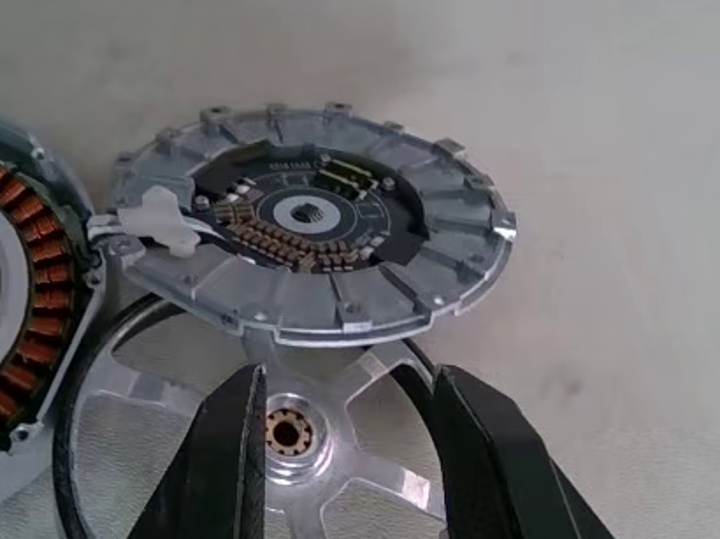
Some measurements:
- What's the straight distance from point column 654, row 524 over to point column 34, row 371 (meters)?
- About 0.141 meters.
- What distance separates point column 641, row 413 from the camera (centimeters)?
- About 17.8 centimeters.
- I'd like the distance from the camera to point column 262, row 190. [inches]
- About 6.3 inches.
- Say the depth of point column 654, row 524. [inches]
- About 6.5 inches.
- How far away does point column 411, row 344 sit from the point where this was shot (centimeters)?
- About 14.7 centimeters.
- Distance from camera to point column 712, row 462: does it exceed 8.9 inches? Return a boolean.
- False
